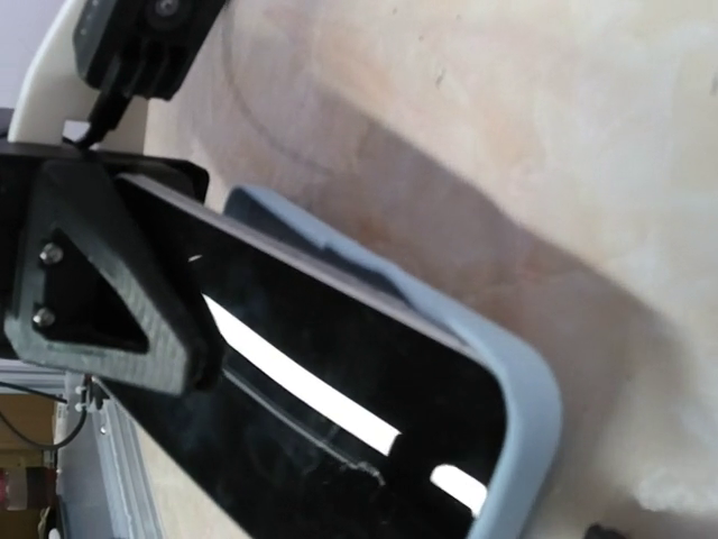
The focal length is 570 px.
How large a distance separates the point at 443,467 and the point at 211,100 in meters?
0.27

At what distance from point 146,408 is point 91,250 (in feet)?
0.16

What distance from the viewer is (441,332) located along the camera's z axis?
3.80 inches

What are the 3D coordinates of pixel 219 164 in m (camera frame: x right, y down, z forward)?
(-0.068, -0.054, 0.285)

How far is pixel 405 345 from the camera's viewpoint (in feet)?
0.33

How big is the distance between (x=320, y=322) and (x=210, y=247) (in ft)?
0.13

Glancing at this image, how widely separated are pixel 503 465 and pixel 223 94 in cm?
25.7

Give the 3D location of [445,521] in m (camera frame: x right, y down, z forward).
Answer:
(0.016, 0.043, 0.093)

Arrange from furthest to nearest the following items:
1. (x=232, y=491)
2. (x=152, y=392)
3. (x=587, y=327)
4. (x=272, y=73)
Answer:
1. (x=272, y=73)
2. (x=152, y=392)
3. (x=232, y=491)
4. (x=587, y=327)

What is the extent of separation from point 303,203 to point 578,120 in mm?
114

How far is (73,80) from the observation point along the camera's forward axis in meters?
0.17

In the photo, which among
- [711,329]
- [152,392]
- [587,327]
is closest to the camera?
[711,329]

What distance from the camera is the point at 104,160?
176 mm

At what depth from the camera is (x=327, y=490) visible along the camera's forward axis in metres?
0.11

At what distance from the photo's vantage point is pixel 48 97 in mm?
174

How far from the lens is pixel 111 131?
0.625ft

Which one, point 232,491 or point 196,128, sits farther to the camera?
point 196,128

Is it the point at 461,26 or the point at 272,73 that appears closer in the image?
the point at 461,26

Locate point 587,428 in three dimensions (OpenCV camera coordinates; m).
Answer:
(0.044, 0.029, 0.100)

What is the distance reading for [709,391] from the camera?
0.267ft

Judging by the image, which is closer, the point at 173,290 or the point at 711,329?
the point at 711,329

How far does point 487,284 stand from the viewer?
12.5cm

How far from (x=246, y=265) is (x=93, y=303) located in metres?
0.07
